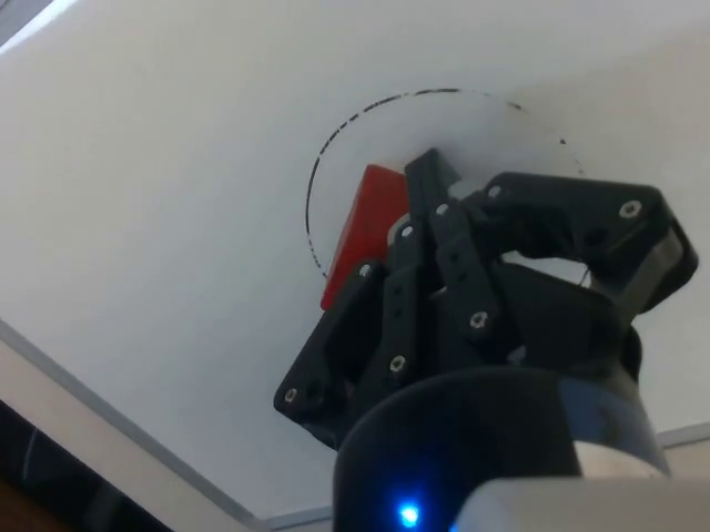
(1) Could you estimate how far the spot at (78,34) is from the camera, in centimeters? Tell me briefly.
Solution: From the lens, the spot at (78,34) is about 27.8cm away.
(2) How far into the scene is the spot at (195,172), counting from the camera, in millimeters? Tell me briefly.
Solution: The spot at (195,172) sits 315mm from the camera.
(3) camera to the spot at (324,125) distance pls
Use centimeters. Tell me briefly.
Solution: From where the picture was taken, the spot at (324,125) is about 28.7cm away.
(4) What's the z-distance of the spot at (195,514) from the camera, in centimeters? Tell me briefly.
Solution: The camera is separated from the spot at (195,514) by 55.8cm.
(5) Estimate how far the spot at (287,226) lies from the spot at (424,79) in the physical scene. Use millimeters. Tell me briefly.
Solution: The direct distance between the spot at (424,79) and the spot at (287,226) works out to 102mm.
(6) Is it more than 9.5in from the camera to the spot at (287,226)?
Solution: yes
